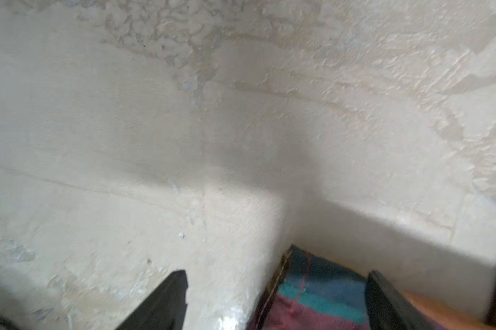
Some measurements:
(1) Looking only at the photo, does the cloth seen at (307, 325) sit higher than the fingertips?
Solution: No.
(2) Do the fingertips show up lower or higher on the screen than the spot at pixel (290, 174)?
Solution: The fingertips are lower in the frame.
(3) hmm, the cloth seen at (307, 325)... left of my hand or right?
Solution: Hmm, right.
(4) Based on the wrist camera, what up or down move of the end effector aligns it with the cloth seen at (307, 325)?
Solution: Offset is 3.3cm down.
